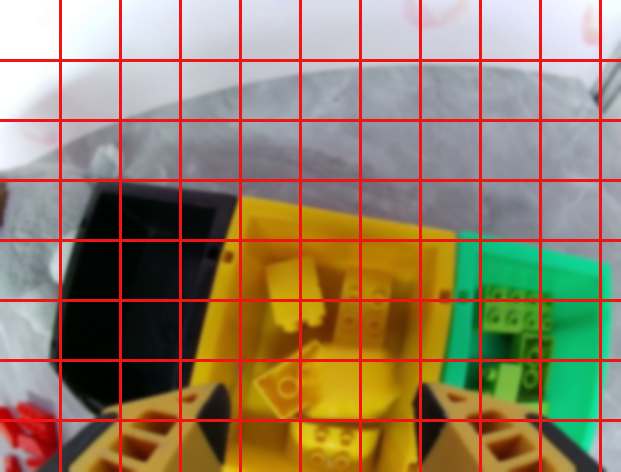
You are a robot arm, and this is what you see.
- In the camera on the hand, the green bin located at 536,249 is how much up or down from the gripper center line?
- Up by 0.4 inches
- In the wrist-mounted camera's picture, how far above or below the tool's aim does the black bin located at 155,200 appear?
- Up by 0.8 inches
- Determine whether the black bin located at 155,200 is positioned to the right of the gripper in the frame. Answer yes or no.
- No
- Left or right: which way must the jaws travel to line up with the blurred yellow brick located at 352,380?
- Right
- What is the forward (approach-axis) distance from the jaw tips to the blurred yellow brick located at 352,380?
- Approximately 2.4 inches
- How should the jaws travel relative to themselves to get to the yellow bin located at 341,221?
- Right by 0.4 inches, up by 0.6 inches, forward by 3.8 inches
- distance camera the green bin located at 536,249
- Approximately 6.0 inches
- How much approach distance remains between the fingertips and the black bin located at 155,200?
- Approximately 4.7 inches
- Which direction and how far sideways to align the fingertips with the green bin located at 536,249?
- Right by 4.7 inches
